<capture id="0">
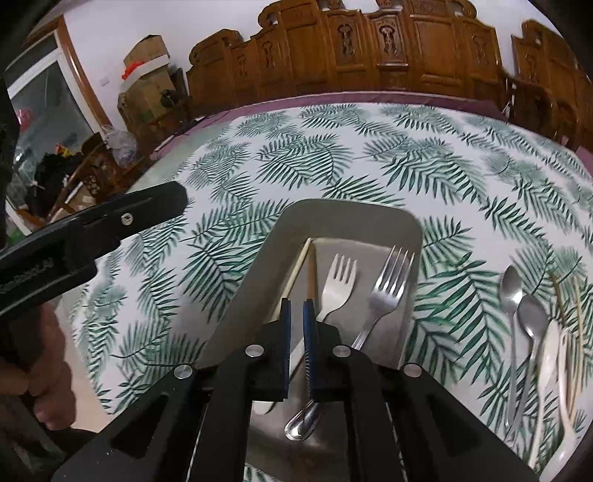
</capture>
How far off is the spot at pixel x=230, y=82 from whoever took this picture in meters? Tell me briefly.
1.219m, roughly.
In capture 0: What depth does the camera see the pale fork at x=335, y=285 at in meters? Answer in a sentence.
It's roughly 0.193m from the lens.
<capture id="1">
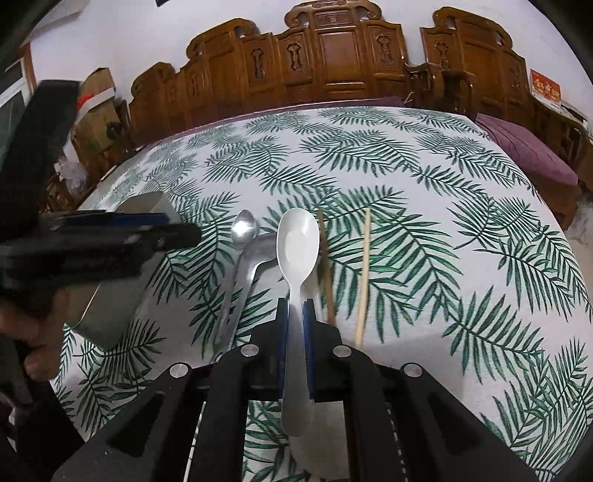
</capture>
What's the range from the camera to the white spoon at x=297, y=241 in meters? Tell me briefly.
0.169m.
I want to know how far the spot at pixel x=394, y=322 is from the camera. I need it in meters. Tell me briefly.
Approximately 0.149m.
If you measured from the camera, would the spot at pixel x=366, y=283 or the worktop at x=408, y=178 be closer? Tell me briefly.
Looks like the spot at pixel x=366, y=283.
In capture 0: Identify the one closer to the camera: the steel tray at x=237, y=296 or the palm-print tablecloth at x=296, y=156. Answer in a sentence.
The steel tray is closer to the camera.
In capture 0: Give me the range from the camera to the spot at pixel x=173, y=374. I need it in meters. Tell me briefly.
Roughly 0.062m.
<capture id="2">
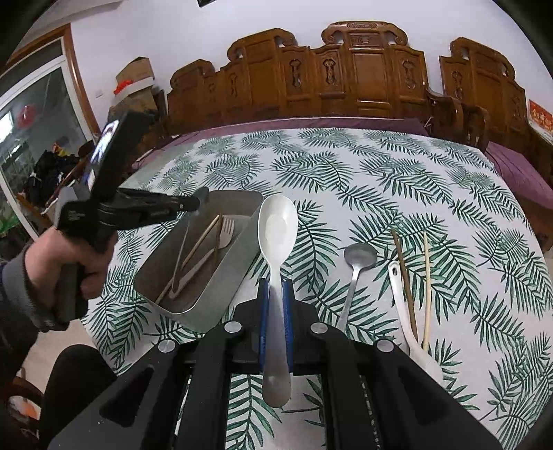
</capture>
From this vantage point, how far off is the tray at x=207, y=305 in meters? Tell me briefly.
Approximately 0.208m.
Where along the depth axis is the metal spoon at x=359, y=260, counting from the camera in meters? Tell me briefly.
About 0.250m from the camera.
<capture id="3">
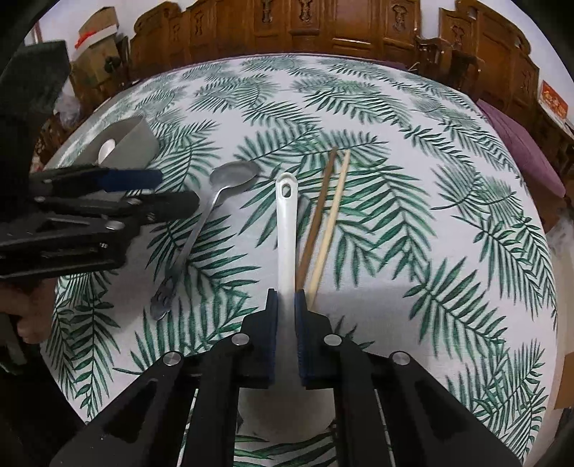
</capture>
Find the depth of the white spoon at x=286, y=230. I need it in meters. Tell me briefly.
Maybe 0.150m.
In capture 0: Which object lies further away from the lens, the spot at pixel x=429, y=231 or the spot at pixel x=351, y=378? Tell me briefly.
The spot at pixel x=429, y=231.
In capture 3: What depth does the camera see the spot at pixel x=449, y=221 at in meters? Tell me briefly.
0.155m or so.
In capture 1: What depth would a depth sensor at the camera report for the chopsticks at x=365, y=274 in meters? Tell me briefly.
Somewhere near 0.177m.
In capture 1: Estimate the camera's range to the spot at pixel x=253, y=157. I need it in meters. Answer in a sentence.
It's 0.378m away.
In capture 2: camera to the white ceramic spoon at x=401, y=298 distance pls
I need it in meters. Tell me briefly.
Approximately 0.200m.
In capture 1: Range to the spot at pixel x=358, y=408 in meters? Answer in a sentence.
Its depth is about 0.052m.
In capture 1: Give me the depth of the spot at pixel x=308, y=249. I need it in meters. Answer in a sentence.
I'd estimate 0.164m.
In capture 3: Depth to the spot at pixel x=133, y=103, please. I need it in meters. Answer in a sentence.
It's about 0.423m away.
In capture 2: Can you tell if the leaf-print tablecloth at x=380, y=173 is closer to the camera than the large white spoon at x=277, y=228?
no
